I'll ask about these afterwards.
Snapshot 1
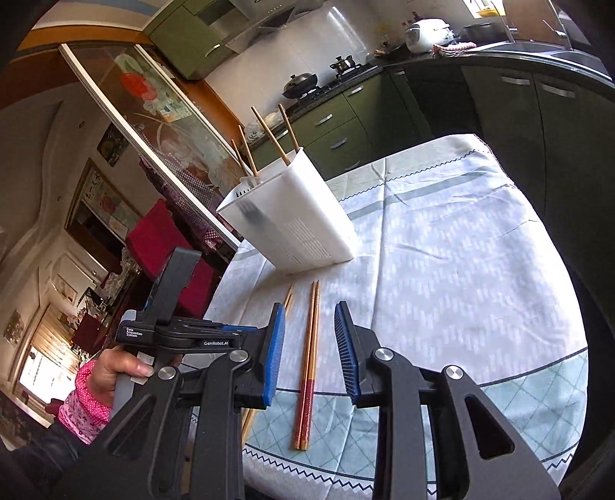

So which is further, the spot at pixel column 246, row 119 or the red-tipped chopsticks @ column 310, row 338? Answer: The spot at pixel column 246, row 119
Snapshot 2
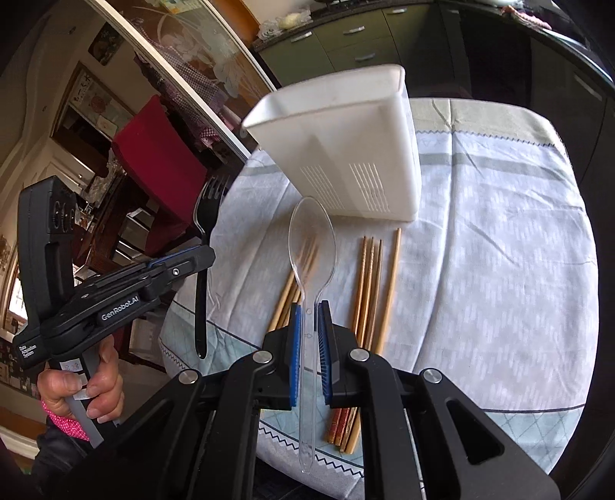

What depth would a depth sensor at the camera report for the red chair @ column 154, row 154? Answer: Around 82.2 cm
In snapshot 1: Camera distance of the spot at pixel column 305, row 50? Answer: Around 154.8 cm
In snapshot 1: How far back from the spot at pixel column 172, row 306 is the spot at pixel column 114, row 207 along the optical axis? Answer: Around 230.8 cm
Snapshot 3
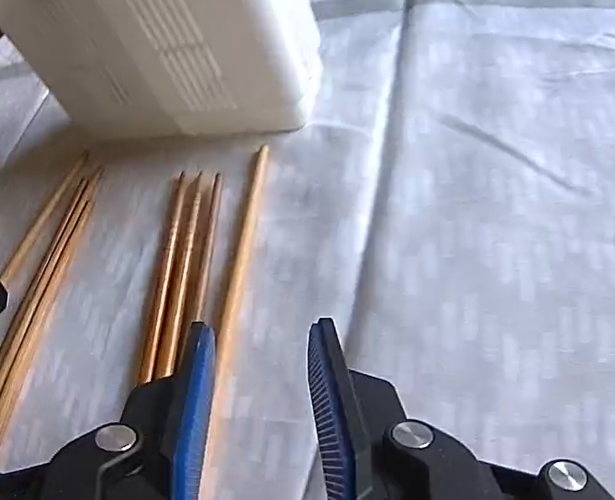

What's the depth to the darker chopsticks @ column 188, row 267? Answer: Around 21.0 cm
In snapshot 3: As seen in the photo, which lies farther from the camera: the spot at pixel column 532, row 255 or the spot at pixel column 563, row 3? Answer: The spot at pixel column 563, row 3
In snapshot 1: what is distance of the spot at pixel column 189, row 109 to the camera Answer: Around 129.1 cm
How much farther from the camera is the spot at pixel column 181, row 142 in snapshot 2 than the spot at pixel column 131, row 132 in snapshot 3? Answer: 77.3 cm
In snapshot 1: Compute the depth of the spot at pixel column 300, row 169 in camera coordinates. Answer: Around 24.9 cm
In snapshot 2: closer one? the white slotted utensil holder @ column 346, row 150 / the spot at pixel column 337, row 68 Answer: The white slotted utensil holder @ column 346, row 150
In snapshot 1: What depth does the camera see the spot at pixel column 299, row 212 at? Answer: Around 27.9 cm
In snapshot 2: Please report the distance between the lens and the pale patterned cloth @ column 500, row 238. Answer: Around 18.7 cm
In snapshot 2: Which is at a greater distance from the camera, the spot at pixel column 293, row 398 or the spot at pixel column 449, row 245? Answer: The spot at pixel column 449, row 245
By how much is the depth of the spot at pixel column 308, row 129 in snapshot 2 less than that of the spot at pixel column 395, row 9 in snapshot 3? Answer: 10.2 cm
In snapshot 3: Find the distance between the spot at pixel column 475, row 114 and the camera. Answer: Around 21.6 cm
